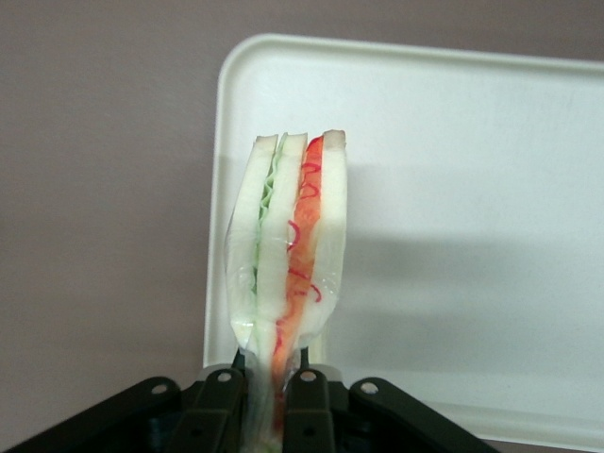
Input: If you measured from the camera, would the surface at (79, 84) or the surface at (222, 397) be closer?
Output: the surface at (222, 397)
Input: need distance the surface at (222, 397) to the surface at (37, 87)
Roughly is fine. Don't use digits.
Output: two hundred seventy millimetres
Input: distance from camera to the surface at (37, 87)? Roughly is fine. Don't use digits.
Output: two hundred fifty-eight millimetres
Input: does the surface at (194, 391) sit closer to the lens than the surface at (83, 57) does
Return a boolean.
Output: true
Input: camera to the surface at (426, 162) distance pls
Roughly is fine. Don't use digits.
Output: two hundred fifty-three millimetres
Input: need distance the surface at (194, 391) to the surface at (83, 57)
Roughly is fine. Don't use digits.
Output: two hundred fifty millimetres
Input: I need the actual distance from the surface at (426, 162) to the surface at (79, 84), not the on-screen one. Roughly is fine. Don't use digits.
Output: two hundred forty-nine millimetres
